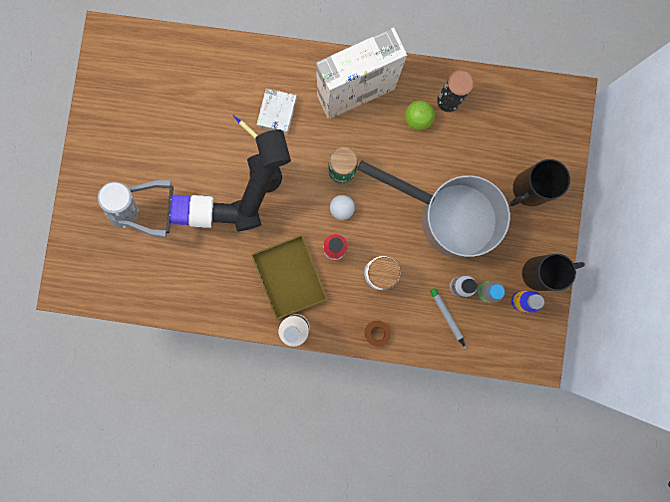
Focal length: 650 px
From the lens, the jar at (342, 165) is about 1.34 m away.
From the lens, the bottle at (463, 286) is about 1.35 m away.
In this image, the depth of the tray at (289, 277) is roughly 1.43 m.
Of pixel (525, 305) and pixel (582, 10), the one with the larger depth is pixel (582, 10).
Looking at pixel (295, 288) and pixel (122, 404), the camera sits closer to pixel (295, 288).
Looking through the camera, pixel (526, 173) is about 1.37 m away.
